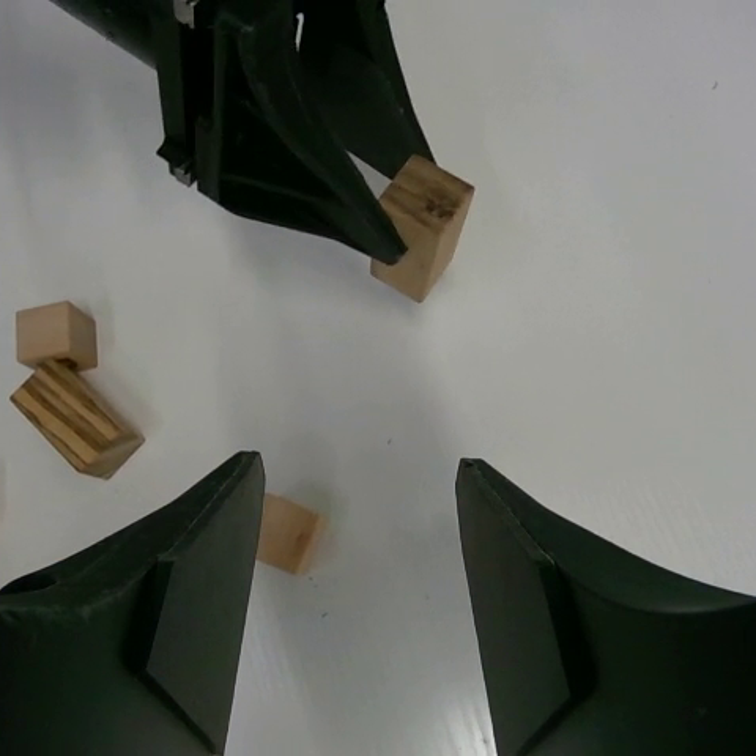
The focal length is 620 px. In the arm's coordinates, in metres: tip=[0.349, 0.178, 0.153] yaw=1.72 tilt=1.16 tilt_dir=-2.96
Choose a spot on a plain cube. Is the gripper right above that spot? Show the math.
Plain cube: at (293, 528)
Where the gripper would land: (385, 528)
Gap right in the image ≈ -0.041 m
Gap up in the image ≈ -0.001 m
Image right, in the arm's axes = (cos(yaw), sin(yaw)) = (cos(1.72), sin(1.72)) = (-0.149, 0.989)
Image up, in the arm's axes = (-sin(yaw), cos(yaw)) = (-0.989, -0.149)
Move = gap right · image right + gap up · image up = -0.041 · (-0.149, 0.989) + (-0.001) · (-0.989, -0.149) = (0.007, -0.040) m
New position = tip + move = (0.349, 0.178) + (0.007, -0.040) = (0.356, 0.138) m
Length of the move = √(0.007² + (-0.040)²) = 0.041 m
Lined up (within 0.02 m)? 0.041 ≥ 0.02, so no
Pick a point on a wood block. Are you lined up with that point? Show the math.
Wood block: at (426, 200)
Where the gripper would land: (385, 528)
Gap right in the image ≈ 0.023 m
Gap up in the image ≈ 0.119 m
Image right, in the arm's axes = (cos(yaw), sin(yaw)) = (cos(1.72), sin(1.72)) = (-0.149, 0.989)
Image up, in the arm's axes = (-sin(yaw), cos(yaw)) = (-0.989, -0.149)
Move = gap right · image right + gap up · image up = 0.023 · (-0.149, 0.989) + 0.119 · (-0.989, -0.149) = (-0.121, 0.005) m
New position = tip + move = (0.349, 0.178) + (-0.121, 0.005) = (0.228, 0.183) m
Length of the move = √((-0.121)² + 0.005²) = 0.121 m
Lined up (within 0.02 m)? 0.121 ≥ 0.02, so no
